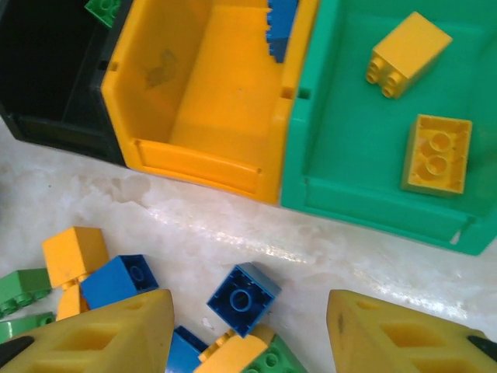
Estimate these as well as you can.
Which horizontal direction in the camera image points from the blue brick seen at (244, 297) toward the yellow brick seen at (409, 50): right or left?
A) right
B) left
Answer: A)
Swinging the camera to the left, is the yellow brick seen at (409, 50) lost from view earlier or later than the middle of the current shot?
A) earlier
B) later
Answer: A)
